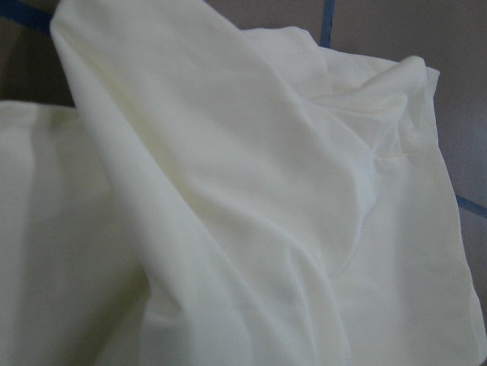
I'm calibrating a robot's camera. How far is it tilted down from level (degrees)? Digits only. 56
